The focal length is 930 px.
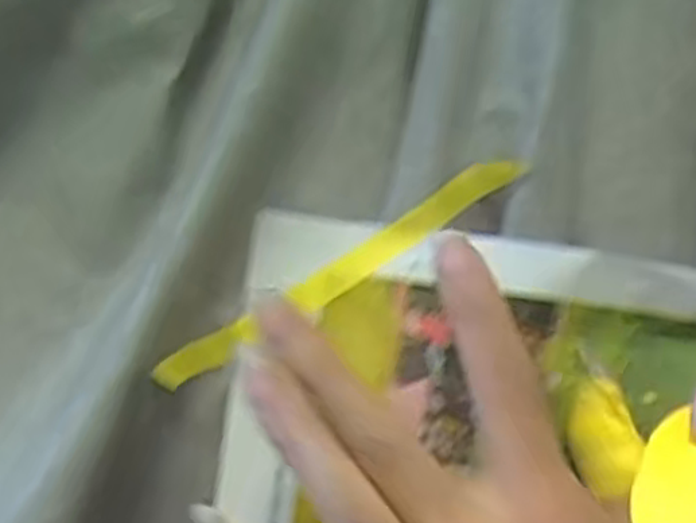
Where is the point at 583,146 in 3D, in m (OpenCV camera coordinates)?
(0.080, -0.039, 0.319)

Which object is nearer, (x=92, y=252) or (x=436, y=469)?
(x=436, y=469)

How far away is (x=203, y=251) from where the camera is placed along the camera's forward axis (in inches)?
11.25

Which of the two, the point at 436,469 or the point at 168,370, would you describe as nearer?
the point at 436,469

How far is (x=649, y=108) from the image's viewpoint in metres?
0.339

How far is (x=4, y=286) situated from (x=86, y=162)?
0.047 m

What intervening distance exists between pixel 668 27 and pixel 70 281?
0.230 metres

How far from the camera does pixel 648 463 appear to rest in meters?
0.195

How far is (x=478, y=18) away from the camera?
1.024 ft

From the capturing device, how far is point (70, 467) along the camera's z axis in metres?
0.280

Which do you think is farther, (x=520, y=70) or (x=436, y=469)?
(x=520, y=70)

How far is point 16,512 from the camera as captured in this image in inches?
10.84

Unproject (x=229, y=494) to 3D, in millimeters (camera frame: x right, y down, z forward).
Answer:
(-37, 73, 294)

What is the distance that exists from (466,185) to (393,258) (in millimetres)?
33

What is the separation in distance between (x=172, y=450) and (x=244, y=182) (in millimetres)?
91

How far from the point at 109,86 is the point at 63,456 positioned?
115 mm

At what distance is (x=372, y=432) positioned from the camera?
0.852ft

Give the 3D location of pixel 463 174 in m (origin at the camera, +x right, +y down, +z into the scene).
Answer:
(0.037, -0.028, 0.298)

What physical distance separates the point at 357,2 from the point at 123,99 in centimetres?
8.4

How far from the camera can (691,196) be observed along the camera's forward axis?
332 mm

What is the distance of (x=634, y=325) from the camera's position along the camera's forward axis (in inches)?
12.15
